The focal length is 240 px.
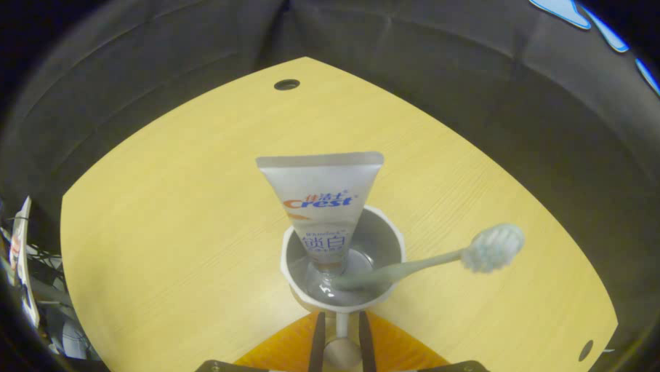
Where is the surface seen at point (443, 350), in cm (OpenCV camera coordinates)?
(12.0, 19.5, 16.6)

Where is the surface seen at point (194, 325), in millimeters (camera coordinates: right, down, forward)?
(-156, 169, 182)

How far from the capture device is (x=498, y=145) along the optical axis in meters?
0.357

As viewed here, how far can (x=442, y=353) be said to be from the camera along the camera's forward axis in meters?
0.164

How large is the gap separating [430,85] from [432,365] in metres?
0.528

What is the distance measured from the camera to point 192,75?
32.83 inches

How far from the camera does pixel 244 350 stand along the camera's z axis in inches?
6.64

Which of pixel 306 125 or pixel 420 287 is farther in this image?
pixel 306 125

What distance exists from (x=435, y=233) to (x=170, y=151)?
46.5 centimetres

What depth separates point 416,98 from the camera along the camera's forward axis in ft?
1.595

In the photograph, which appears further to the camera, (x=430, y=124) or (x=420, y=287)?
(x=430, y=124)

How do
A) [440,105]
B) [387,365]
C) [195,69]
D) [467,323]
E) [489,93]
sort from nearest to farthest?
[387,365] → [467,323] → [489,93] → [440,105] → [195,69]

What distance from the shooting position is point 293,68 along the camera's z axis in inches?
22.43

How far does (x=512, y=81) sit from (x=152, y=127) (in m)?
0.742

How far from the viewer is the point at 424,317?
0.195 meters

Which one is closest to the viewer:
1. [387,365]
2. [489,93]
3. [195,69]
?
[387,365]

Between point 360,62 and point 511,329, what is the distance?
71.0cm

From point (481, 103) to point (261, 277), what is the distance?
478 mm

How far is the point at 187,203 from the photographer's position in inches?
11.25

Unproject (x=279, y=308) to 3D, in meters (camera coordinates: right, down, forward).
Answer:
(-0.054, 0.139, 0.203)

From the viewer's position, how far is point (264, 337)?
18.1 centimetres

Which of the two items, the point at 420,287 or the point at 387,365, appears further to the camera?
the point at 420,287

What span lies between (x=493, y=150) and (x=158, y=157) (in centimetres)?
64.2
